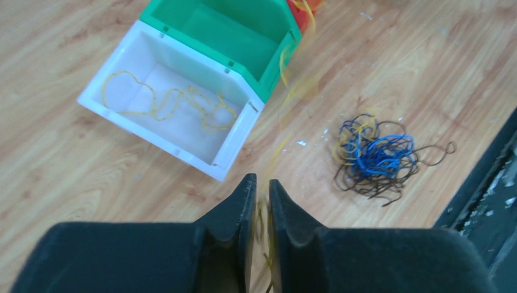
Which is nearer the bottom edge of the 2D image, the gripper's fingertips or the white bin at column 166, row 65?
The gripper's fingertips are nearer the bottom of the 2D image than the white bin at column 166, row 65.
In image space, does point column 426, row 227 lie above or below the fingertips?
In the 2D image, point column 426, row 227 is below the fingertips.
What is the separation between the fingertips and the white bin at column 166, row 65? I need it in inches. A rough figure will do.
Estimated at 12 inches.
